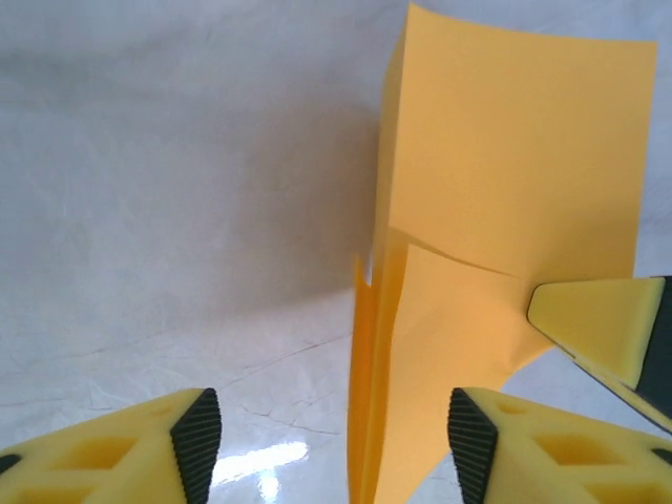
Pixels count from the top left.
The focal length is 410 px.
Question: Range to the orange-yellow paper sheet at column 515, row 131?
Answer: 14.9 cm

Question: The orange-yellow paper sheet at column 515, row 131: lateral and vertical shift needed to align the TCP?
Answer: 6.7 cm right and 4.7 cm up

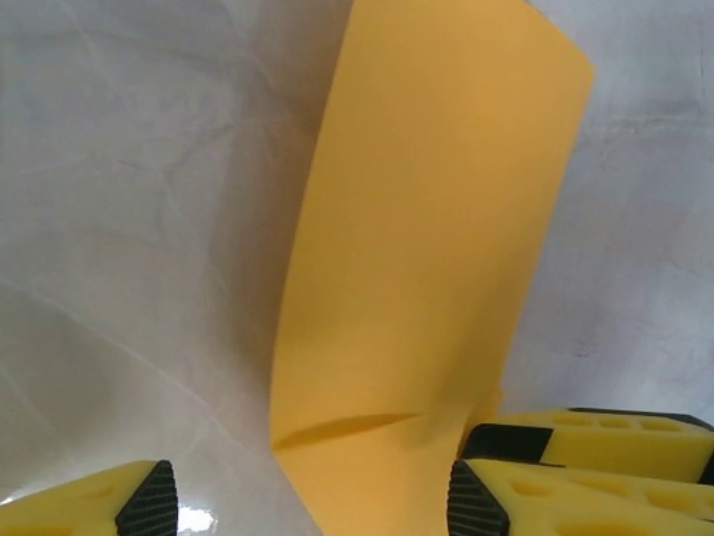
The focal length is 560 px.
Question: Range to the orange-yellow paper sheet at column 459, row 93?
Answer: 13.2 cm

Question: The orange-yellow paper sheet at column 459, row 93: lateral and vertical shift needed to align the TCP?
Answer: 3.6 cm right and 5.3 cm up

